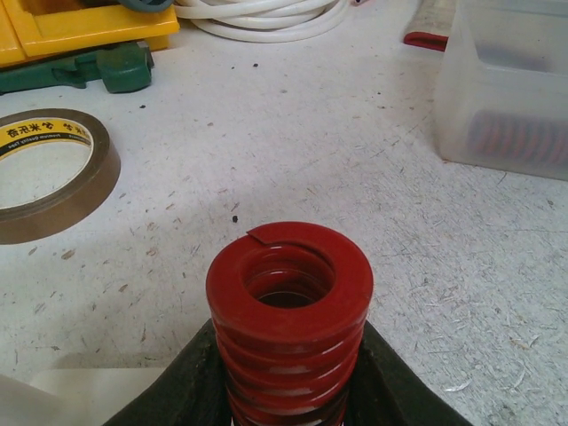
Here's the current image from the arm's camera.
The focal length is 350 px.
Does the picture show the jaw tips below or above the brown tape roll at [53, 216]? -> below
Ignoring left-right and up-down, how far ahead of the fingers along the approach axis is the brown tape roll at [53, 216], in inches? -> 3.8 in
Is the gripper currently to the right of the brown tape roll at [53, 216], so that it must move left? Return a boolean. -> true
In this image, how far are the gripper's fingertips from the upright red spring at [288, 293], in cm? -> 1.3 cm
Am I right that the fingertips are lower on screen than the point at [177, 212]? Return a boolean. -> true
